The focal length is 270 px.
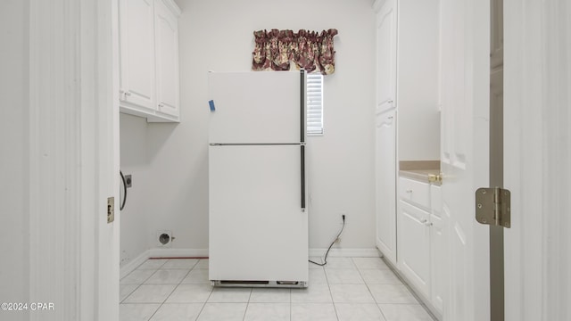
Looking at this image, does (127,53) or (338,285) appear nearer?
(127,53)

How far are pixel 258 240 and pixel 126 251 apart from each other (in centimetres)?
126

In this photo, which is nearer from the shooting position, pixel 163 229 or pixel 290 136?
pixel 290 136

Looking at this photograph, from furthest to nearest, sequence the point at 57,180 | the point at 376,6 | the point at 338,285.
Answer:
the point at 376,6
the point at 338,285
the point at 57,180

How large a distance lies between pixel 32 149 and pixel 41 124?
0.04 m

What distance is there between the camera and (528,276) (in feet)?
1.65

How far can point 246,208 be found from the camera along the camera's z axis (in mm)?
2027

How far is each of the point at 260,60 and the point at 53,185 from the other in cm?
239

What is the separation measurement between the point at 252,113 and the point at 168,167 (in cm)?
125

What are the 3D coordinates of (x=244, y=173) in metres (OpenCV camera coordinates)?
(-0.31, 0.10, 2.03)

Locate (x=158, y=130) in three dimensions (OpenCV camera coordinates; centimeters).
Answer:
(-129, -30, 270)

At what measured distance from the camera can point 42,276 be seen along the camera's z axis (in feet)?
1.50

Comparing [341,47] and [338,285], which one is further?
[341,47]

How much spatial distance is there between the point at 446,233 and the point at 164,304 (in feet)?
6.08

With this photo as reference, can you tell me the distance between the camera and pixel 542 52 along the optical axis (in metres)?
0.47

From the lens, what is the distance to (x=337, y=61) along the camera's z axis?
2.69 metres

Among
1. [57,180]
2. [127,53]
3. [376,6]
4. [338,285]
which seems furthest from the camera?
[376,6]

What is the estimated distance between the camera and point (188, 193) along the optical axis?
2.73 metres

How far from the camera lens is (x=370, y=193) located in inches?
106

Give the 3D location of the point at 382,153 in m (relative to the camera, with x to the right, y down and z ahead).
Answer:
(0.90, -0.06, 2.48)

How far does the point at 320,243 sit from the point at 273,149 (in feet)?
4.07

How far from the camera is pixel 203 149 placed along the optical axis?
2.71 meters

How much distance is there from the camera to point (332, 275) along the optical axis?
89.6 inches
